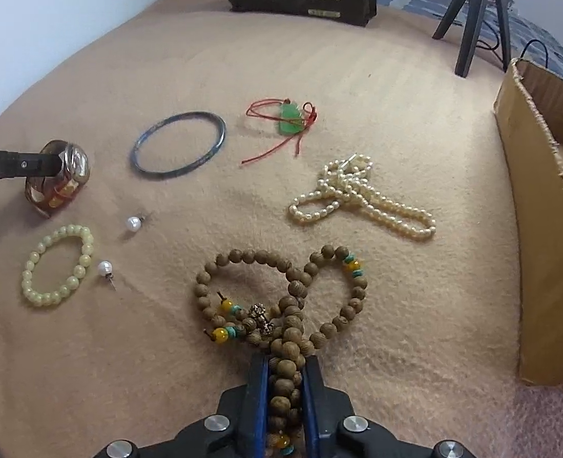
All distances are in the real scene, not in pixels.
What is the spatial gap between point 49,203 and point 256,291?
0.171 m

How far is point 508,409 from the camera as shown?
0.100 m

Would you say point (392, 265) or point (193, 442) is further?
point (392, 265)

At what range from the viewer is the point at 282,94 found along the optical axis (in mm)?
242

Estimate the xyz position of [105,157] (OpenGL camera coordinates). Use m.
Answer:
(-0.136, 0.061, -0.216)

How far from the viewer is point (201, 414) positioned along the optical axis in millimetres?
111

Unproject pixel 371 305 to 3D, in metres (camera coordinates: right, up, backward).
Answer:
(0.041, -0.034, -0.136)

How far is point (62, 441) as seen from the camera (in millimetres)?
100

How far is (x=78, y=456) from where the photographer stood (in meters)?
0.097

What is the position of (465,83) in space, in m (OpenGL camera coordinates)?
(0.195, 0.166, -0.273)

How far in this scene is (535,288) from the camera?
116 millimetres

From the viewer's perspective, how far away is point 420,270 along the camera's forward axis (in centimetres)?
14.5

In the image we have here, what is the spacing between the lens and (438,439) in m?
0.098

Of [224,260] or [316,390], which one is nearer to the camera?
[316,390]

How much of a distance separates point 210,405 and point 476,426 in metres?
0.118

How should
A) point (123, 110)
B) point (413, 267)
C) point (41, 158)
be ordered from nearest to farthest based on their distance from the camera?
point (413, 267) < point (41, 158) < point (123, 110)

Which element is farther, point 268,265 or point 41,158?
point 41,158

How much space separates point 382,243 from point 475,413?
95 mm

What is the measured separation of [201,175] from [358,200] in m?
0.095

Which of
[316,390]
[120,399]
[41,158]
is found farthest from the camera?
[41,158]

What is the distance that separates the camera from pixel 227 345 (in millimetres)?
129

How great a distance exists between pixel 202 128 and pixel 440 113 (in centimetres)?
19.0

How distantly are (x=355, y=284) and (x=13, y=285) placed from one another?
0.219m
